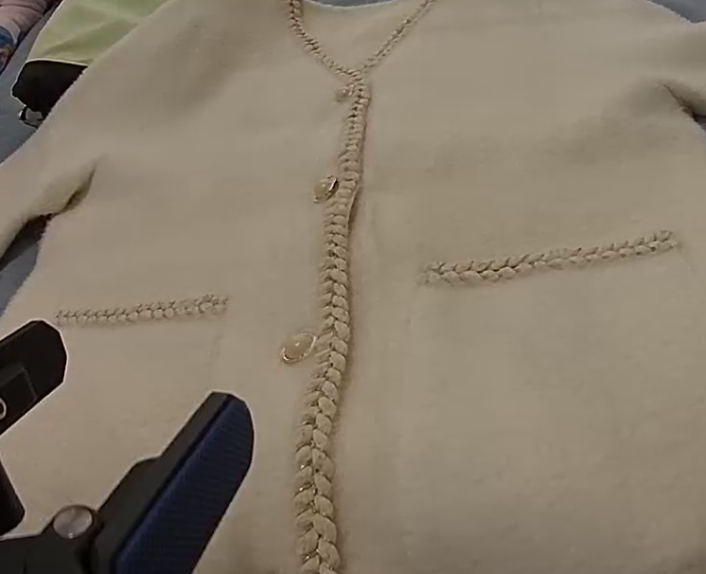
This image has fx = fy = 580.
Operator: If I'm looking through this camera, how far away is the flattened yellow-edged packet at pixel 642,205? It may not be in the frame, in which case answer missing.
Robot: missing
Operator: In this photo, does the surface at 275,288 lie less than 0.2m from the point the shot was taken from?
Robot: no
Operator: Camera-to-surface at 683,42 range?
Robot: 0.392m
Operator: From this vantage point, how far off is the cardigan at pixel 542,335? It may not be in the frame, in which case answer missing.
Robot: 0.270m
